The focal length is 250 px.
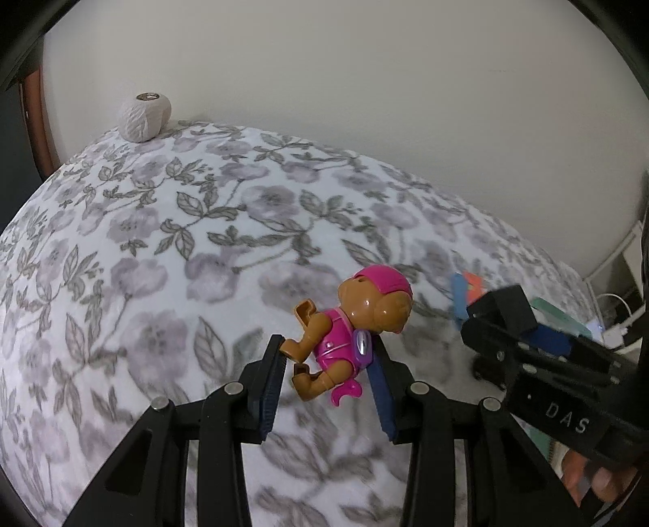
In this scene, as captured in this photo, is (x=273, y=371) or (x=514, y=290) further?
(x=514, y=290)

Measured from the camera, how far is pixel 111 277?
18.0cm

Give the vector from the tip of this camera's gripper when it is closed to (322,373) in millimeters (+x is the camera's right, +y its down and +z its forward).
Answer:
(0, 6, -30)

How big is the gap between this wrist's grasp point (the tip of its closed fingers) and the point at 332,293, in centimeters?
9.8

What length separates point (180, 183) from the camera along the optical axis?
270 mm

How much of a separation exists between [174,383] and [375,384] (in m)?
0.148

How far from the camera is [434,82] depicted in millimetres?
280

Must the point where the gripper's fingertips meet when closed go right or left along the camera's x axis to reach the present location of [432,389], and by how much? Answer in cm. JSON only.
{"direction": "right", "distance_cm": 3.7}

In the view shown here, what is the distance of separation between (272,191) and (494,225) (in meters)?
0.391

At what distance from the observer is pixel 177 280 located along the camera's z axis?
0.647 ft

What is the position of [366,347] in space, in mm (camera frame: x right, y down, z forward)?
(18, 29, 102)

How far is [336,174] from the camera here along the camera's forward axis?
13.34 inches

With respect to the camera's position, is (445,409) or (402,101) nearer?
(445,409)

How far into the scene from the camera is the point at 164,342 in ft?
0.539

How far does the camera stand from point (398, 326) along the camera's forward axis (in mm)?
110

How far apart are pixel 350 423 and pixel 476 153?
46.0 centimetres

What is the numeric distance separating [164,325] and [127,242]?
116 millimetres

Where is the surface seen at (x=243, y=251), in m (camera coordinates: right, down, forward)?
(-0.077, -0.026, 0.231)

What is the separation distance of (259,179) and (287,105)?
0.202m

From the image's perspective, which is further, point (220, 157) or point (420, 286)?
point (220, 157)

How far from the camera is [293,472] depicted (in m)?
0.134

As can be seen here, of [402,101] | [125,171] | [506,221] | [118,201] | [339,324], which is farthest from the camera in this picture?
[506,221]

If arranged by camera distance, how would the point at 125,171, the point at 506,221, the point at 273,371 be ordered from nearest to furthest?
the point at 273,371 < the point at 125,171 < the point at 506,221

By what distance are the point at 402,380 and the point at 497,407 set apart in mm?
36

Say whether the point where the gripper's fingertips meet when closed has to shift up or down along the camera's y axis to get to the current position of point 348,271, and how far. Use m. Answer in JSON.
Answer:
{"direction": "up", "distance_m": 0.042}

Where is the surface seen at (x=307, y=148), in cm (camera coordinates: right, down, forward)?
(-2.7, -21.4, 37.0)

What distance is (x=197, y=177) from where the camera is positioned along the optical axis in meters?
0.282
